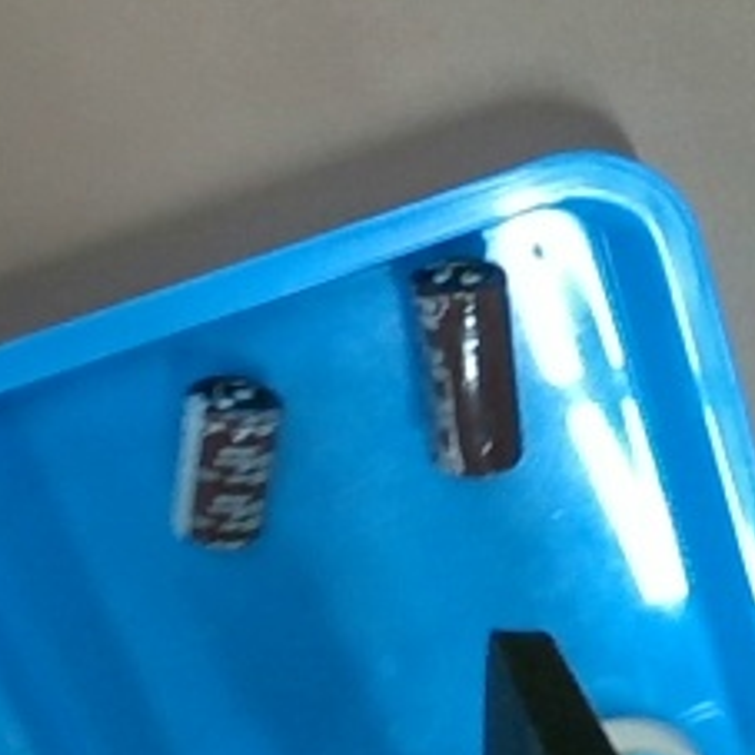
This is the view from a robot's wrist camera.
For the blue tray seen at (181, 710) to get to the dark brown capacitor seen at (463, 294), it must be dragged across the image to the right.
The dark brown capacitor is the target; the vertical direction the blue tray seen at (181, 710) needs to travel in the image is up.
